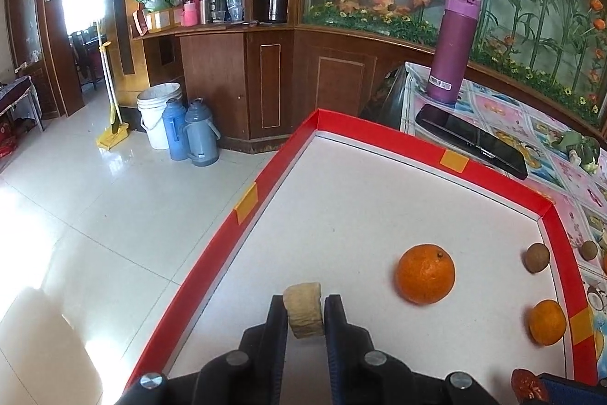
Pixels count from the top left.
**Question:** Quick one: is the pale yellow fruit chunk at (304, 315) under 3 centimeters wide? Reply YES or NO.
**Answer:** YES

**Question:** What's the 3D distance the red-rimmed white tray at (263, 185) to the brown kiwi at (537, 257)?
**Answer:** About 21.9 centimeters

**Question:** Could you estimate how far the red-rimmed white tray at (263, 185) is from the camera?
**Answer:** About 17.6 centimeters

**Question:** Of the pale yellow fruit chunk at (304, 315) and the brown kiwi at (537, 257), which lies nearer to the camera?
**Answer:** The pale yellow fruit chunk

